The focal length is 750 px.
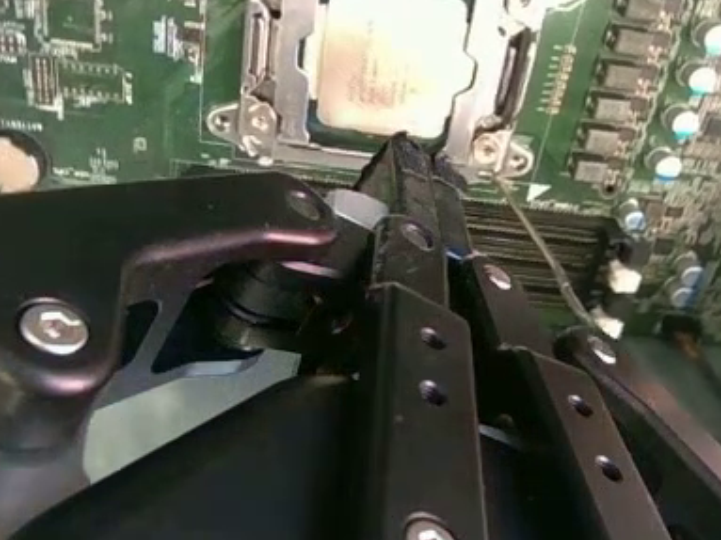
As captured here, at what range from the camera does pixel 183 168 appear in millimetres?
238

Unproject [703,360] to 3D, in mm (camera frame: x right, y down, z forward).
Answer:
(122, 32, 268)

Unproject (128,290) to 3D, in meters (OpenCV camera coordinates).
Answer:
(-0.025, 0.002, 0.082)

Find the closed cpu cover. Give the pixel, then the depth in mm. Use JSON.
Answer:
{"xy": [270, 61], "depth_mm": 212}

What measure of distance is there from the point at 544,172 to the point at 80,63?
0.15 meters

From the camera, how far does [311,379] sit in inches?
3.46

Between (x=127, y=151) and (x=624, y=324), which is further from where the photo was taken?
(x=624, y=324)

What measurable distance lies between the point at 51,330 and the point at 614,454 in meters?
0.06

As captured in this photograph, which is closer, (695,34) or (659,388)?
(659,388)

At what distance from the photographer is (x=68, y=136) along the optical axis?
0.23 meters

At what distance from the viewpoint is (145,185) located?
0.10 meters

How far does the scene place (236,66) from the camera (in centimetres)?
21.9

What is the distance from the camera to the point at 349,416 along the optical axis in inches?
3.24

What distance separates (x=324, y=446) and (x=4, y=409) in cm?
3.1

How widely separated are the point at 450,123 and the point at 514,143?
0.076ft

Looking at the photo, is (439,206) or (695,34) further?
(695,34)

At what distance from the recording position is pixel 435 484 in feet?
0.23

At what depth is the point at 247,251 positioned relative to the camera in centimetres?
10.0

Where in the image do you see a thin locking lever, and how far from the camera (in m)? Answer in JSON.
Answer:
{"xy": [537, 239], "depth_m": 0.246}
